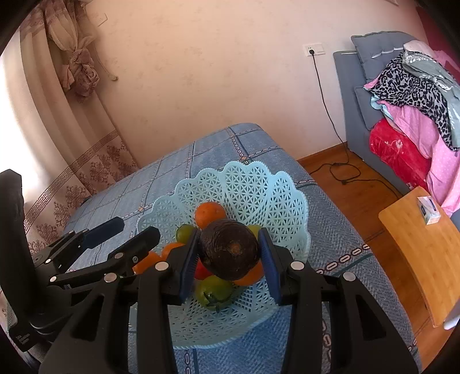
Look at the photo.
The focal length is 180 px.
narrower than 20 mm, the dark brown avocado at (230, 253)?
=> no
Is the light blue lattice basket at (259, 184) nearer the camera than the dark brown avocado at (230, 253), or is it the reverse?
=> Pretty sure it's the dark brown avocado.
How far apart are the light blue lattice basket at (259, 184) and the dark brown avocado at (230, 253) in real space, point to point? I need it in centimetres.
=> 12.1 cm
